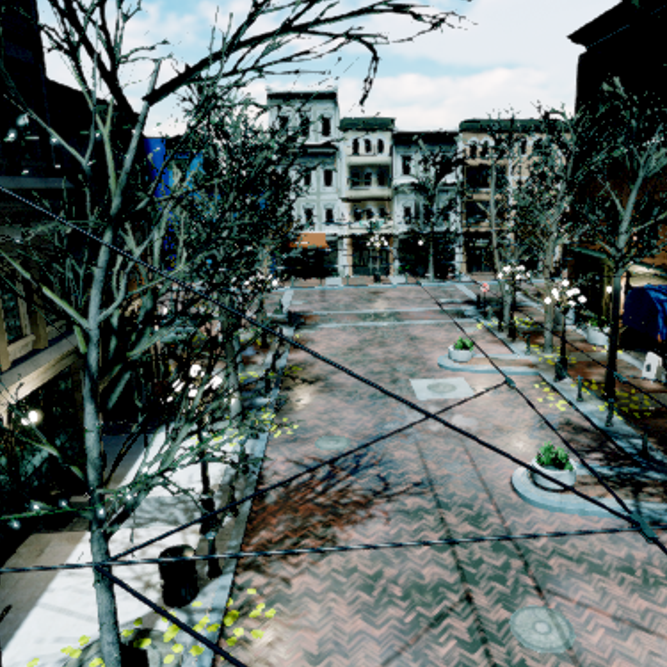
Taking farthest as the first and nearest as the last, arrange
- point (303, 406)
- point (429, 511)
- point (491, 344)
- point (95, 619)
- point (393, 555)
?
point (491, 344)
point (303, 406)
point (429, 511)
point (393, 555)
point (95, 619)

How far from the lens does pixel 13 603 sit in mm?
10847

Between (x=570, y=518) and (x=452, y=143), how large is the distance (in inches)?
1425

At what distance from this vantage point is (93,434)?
795cm

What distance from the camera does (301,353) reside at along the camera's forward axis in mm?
25876

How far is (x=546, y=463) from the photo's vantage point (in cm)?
1341

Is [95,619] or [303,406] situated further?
[303,406]

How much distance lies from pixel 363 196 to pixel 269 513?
114 ft

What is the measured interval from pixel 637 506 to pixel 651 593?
109 inches

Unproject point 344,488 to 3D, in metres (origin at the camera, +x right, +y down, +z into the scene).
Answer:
(0.32, 3.80, 14.30)

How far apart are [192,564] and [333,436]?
23.9 feet

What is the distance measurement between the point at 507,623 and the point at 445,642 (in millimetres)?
1179

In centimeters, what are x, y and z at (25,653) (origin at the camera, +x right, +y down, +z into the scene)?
(-485, 507, 969)

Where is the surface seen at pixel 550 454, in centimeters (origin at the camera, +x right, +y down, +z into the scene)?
(530, 290, 1356)

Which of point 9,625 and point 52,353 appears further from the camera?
point 52,353

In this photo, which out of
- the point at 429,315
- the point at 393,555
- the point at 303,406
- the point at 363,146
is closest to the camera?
the point at 393,555

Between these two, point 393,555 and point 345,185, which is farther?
point 345,185

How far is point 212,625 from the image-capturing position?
9.91 metres

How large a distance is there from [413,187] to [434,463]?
32.2m

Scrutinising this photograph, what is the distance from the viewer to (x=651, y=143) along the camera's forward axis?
52.1ft

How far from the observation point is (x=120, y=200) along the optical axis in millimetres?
7274

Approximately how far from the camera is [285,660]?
931 cm

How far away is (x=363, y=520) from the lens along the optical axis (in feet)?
42.3
